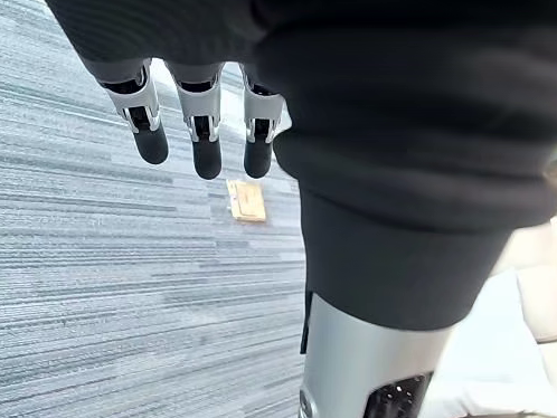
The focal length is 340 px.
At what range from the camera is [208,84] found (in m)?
0.145

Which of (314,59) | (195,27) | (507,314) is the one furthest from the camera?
(507,314)

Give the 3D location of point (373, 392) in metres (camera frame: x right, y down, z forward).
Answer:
(0.019, 0.037, 0.067)

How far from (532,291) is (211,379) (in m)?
1.010

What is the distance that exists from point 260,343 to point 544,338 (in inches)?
35.17

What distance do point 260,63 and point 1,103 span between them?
2.341ft

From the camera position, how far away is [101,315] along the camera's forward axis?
0.578m

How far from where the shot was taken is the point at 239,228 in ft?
2.691

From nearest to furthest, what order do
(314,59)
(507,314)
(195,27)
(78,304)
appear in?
(314,59) < (195,27) < (78,304) < (507,314)

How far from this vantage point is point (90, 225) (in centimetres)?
60.8

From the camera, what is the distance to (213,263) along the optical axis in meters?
0.747

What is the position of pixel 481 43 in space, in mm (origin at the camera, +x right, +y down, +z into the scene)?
(26, -21, 45)

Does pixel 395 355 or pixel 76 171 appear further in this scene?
pixel 76 171

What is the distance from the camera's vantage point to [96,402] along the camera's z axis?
53.8cm

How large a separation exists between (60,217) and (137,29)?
61.7cm

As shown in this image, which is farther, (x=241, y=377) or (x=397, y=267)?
(x=241, y=377)

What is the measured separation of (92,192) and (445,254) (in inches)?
26.96

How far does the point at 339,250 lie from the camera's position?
2.38 inches

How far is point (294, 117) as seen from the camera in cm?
6.1

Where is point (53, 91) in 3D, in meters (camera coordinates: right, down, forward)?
(-0.423, -0.221, 0.635)

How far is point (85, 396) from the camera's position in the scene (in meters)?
0.531

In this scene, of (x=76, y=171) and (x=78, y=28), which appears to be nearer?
(x=78, y=28)

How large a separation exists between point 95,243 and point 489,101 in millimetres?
669
